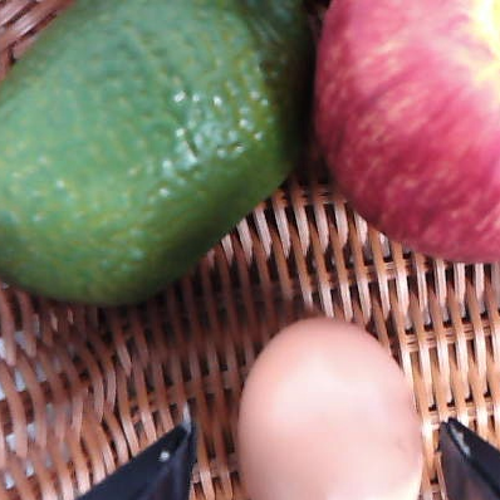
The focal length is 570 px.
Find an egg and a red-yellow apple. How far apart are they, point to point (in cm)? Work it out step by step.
Egg: at (328, 421), depth ~ 12.3 cm
Red-yellow apple: at (488, 128), depth ~ 8.6 cm
Difference across the image ~ 5.7 cm
Depth difference = 12.3 - 8.6 = 3.7 cm
Distance = sqrt(difference across the image**2 + depth difference**2) = sqrt(5.7**2 + 3.7**2) = 6.8 cm
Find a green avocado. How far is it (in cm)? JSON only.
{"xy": [150, 118], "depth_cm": 9.9}
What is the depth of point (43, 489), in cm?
13.4
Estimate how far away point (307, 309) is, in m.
0.157
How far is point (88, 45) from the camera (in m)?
0.097
